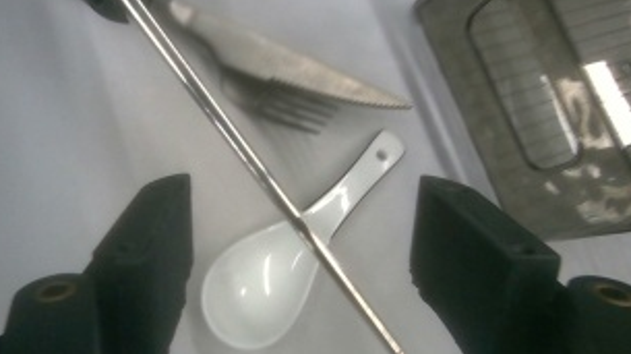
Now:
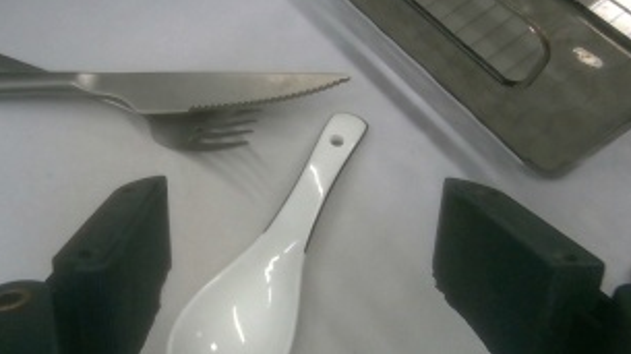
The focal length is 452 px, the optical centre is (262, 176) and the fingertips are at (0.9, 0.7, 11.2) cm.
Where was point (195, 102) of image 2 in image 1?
[276, 75]
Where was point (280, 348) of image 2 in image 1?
[294, 306]
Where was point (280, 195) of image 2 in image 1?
[320, 185]
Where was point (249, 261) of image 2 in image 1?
[282, 231]
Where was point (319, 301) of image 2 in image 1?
[328, 280]
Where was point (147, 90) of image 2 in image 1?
[236, 46]
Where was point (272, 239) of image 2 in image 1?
[307, 219]
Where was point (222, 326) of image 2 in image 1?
[252, 276]
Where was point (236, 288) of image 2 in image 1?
[269, 249]
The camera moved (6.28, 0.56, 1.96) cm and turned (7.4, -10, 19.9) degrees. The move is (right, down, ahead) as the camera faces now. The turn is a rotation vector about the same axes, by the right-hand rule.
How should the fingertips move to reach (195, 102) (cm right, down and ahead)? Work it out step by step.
Same point in image 1: (276, 75)
Lens distortion: small
With the camera's turn undone = (276, 75) rotated by (-7.4, 10, -19.9) degrees = (328, 121)
Shift in x = 328 - 195 = 133 px
Pixels from centre = 328 - 262 = 66 px
Depth = (focal length * move right - pixels from centre * move ahead) / shift = (452 * 6.28 - 66 * 1.96) / 133 = (2838.56 - 129.36) / 133 = 2709.2 / 133 = 20.4 cm
Right of the camera = (x - centre x) * depth / focal length = (195 - 262) * 20.4 / 452 = -3.0 cm
Down from the camera = (y - centre y) * depth / focal length = (102 - 176) * 20.4 / 452 = -3.3 cm
Offset = (right, down, depth) - fingertips = (-3.0, -3.3, 20.4) - (0.9, 0.7, 11.2) = (-3.9, -4.0, 9.2) cm
Between the fingers? no
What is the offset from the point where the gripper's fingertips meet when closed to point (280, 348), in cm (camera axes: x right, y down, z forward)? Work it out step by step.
Same point in image 1: (294, 306)
Lens distortion: small
With the camera's turn undone = (294, 306) rotated by (-7.4, 10, -19.9) degrees = (434, 342)
Shift in x = 434 - 280 = 154 px
Pixels from centre = 434 - 262 = 172 px
Depth = (focal length * move right - pixels from centre * move ahead) / shift = (452 * 6.28 - 172 * 1.96) / 154 = (2838.56 - 337.12) / 154 = 2501.44 / 154 = 16.2 cm
Right of the camera = (x - centre x) * depth / focal length = (280 - 262) * 16.2 / 452 = 0.6 cm
Down from the camera = (y - centre y) * depth / focal length = (348 - 176) * 16.2 / 452 = 6.2 cm
Offset = (right, down, depth) - fingertips = (0.6, 6.2, 16.2) - (0.9, 0.7, 11.2) = (-0.3, 5.5, 5.0) cm
Between the fingers? no
